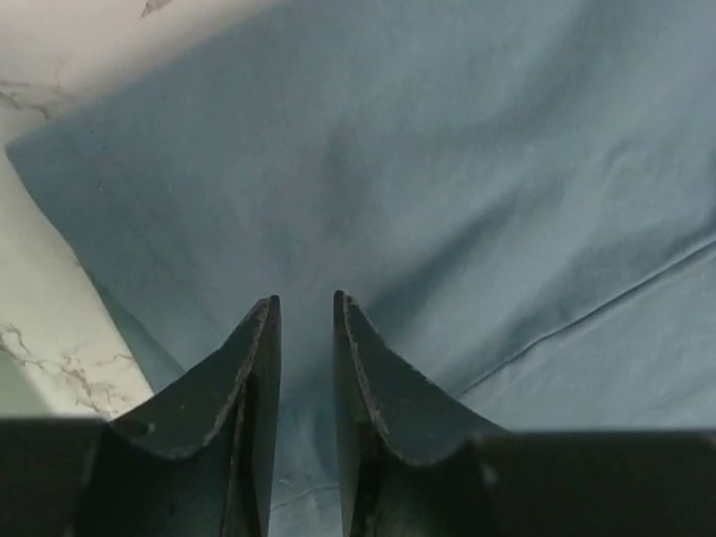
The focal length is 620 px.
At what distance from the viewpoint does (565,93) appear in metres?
0.208

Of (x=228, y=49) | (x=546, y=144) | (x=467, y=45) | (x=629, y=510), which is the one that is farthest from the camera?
(x=546, y=144)

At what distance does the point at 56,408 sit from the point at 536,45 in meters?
0.194

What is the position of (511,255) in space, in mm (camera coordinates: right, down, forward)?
(53, -5, 222)

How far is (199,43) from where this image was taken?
0.542 ft

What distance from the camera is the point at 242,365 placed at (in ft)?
0.326

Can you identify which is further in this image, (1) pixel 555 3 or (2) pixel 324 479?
(2) pixel 324 479

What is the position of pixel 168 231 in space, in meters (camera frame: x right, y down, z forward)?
(-0.056, -0.011, 0.178)

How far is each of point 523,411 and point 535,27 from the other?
140 millimetres

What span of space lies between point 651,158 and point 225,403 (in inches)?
7.64

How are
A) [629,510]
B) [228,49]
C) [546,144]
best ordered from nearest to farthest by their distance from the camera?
[629,510]
[228,49]
[546,144]

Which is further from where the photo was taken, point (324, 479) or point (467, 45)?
point (324, 479)

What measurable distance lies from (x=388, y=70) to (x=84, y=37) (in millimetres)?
88

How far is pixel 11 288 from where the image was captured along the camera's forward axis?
0.591 ft

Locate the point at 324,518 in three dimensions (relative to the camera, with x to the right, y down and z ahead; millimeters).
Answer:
(-12, 91, 229)

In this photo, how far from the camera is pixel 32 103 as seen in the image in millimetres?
166

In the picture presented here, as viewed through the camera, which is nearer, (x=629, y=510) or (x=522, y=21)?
(x=629, y=510)

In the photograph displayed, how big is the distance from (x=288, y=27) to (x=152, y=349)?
4.25 inches

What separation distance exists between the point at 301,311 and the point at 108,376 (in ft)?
0.216

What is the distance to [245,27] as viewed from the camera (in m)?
0.167

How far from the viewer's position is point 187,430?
0.074 meters

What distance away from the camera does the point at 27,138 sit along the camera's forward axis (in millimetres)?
155

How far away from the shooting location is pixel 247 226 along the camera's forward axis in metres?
0.187
